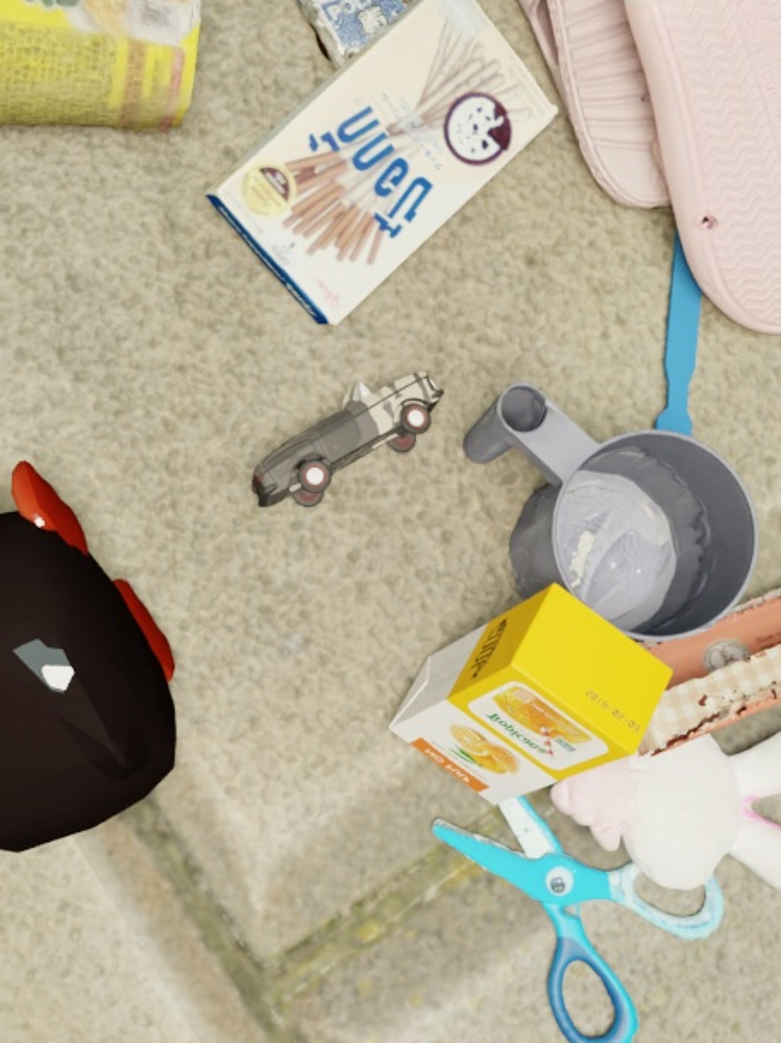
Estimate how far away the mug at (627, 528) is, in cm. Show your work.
Endpoints: (463, 448), (754, 562)
Physical span ≈ 13.2 cm
Apparent span = √((754 - 463)² + (562 - 448)²) = 313 px
Focal length ≈ 1570 px
Depth = focal length × physical span / apparent span = 1570 × 13.2 / 313 = 66.2 cm
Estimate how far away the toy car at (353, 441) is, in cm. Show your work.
Endpoints: (255, 496), (443, 389)
Physical span ≈ 9.5 cm
Apparent span = √((443 - 255)² + (496 - 389)²) = 216 px
Depth = focal length × physical span / apparent span = 1570 × 9.5 / 216 = 69.1 cm
